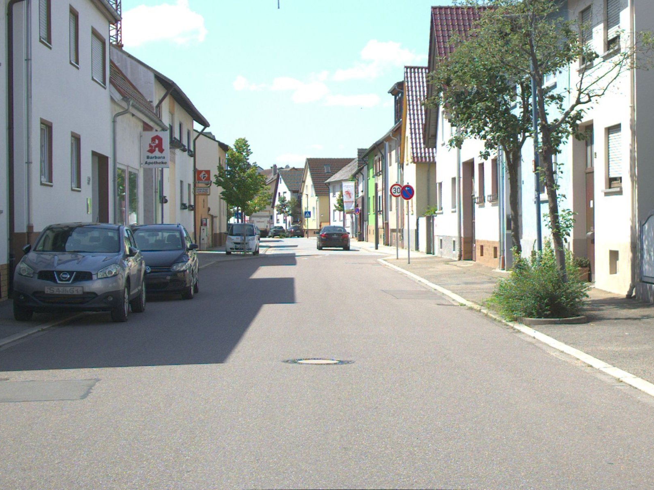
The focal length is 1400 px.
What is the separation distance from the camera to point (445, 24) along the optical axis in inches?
2254

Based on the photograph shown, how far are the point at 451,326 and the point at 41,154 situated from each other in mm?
10650

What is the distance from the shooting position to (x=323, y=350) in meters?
16.4

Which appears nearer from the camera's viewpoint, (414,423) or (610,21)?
(414,423)

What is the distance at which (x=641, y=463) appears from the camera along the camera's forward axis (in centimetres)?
895

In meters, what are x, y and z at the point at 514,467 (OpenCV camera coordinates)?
(1.17, 1.38, 8.69)

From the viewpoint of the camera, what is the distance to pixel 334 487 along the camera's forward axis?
26.4 ft

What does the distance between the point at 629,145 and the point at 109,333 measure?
12.3 m

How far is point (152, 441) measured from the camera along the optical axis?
9.77m

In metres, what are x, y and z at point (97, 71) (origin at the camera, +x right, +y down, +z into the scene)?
(-5.80, -4.37, 35.52)

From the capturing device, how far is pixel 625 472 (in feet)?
28.1

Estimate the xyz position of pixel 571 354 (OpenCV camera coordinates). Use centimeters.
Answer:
(285, 127, 1633)

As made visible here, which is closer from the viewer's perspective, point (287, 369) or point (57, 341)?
point (287, 369)

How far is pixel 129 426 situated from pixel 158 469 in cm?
193

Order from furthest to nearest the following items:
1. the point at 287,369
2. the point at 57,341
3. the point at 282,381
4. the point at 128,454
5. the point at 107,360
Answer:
the point at 57,341 > the point at 107,360 > the point at 287,369 > the point at 282,381 > the point at 128,454

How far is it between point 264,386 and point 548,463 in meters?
4.33

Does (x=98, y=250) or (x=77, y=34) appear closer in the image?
(x=98, y=250)

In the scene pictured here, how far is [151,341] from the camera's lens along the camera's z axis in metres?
18.2

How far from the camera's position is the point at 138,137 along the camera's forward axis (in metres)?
44.2

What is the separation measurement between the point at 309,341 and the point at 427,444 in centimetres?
835

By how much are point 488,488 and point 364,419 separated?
2841mm

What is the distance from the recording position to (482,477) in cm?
833

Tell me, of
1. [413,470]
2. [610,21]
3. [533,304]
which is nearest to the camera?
[413,470]
